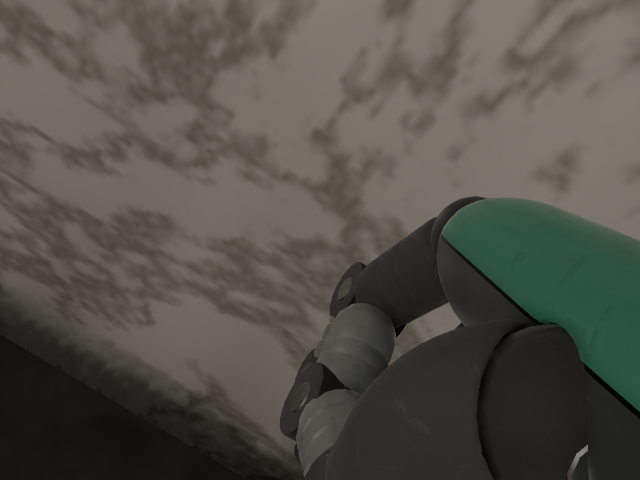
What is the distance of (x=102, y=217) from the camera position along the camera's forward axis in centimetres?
46.5

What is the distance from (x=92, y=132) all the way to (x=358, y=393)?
0.325 meters

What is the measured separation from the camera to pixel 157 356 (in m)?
0.552

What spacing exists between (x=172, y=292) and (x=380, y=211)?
0.199 m

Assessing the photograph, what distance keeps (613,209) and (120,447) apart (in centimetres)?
40.0

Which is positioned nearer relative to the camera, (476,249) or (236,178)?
(476,249)

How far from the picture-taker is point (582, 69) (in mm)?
312

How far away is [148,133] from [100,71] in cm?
4.9

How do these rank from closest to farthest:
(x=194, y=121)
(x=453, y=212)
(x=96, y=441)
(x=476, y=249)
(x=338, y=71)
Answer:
(x=476, y=249) → (x=453, y=212) → (x=338, y=71) → (x=194, y=121) → (x=96, y=441)

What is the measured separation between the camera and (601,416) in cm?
8.1

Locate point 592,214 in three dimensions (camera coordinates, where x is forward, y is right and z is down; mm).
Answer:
(358, 162, -15)

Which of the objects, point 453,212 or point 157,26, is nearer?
point 453,212

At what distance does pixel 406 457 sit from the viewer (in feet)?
0.334

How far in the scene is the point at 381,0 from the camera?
31.8cm

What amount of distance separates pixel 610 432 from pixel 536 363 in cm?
1.5

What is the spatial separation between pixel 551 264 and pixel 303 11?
0.871 ft

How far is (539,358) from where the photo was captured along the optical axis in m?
0.092

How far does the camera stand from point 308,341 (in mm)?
488

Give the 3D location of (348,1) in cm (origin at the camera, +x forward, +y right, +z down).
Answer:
(32.2, 1.5, -12.8)

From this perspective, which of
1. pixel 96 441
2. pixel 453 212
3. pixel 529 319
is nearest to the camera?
pixel 529 319

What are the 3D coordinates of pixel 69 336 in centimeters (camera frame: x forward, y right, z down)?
(56.9, -23.7, 9.1)

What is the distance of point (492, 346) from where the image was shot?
0.098 metres
